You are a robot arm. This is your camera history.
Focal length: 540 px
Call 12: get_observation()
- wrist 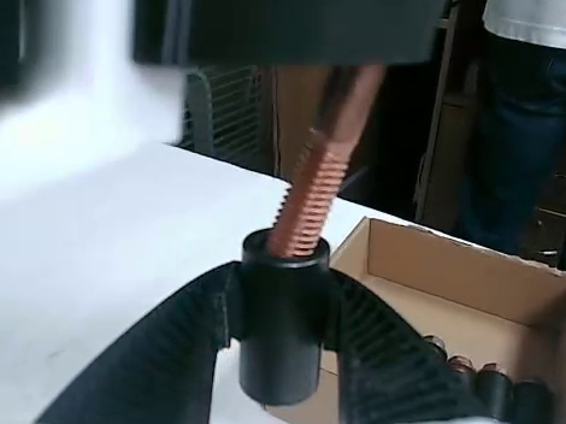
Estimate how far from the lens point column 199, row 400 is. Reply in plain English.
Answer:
Point column 199, row 400 lies at roughly 9.6 cm from the camera.
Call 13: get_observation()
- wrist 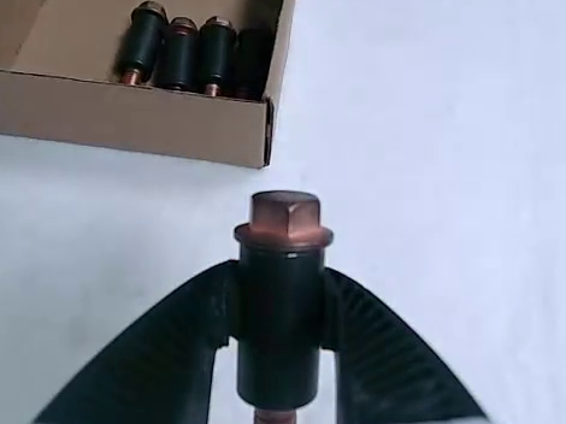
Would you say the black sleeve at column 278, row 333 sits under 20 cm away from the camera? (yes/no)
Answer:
Yes
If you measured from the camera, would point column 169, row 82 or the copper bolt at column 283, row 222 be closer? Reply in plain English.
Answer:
Between point column 169, row 82 and the copper bolt at column 283, row 222, the lens is nearest to the copper bolt at column 283, row 222.
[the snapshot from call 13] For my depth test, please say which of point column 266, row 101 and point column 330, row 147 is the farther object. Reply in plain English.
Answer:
Seen from the camera, of point column 266, row 101 and point column 330, row 147 the further one is point column 330, row 147.
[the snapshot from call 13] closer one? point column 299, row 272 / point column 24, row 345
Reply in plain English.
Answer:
Of point column 299, row 272 and point column 24, row 345, the shallower in depth is point column 299, row 272.
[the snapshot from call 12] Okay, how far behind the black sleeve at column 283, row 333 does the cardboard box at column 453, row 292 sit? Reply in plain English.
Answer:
The front-to-back separation from the black sleeve at column 283, row 333 back to the cardboard box at column 453, row 292 is 27.0 cm.
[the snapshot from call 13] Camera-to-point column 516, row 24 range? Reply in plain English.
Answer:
The z-distance from the camera to point column 516, row 24 is 34.2 cm.
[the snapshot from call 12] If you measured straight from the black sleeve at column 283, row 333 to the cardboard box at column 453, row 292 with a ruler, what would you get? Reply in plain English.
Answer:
The real-world distance between the black sleeve at column 283, row 333 and the cardboard box at column 453, row 292 is approximately 29.9 cm.
